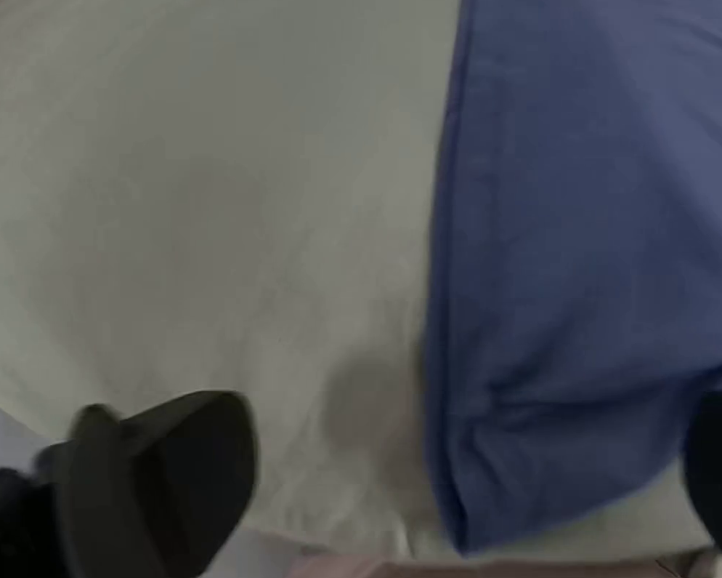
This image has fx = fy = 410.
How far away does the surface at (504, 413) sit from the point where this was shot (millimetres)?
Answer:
It's roughly 133 mm from the lens.
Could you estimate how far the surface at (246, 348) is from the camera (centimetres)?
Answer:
14.3 cm from the camera.
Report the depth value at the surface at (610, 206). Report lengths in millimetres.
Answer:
Roughly 154 mm from the viewpoint.
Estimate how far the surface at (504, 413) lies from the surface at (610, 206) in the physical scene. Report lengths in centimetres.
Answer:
approx 10.2 cm
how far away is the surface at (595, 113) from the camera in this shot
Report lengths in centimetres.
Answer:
Approximately 17.1 cm.
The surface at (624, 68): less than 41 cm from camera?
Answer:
Yes
